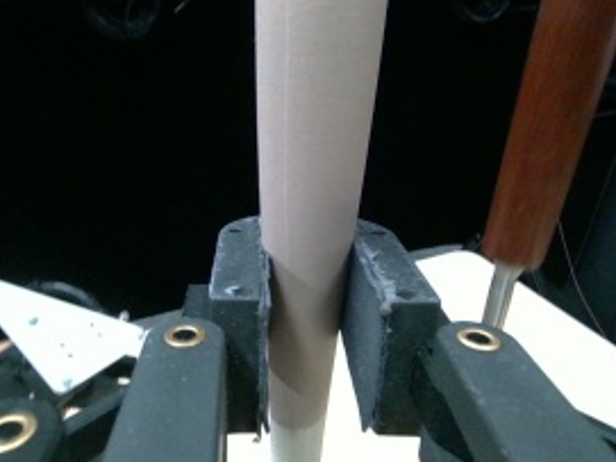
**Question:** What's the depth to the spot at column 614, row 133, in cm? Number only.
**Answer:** 125.9

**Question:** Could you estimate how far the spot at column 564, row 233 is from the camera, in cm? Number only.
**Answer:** 145.0

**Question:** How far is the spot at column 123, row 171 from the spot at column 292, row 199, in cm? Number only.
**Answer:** 102.8

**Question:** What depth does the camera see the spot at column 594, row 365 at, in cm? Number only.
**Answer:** 52.3

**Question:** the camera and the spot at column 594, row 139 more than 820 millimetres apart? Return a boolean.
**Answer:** true

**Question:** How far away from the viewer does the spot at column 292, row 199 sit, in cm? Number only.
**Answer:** 8.1

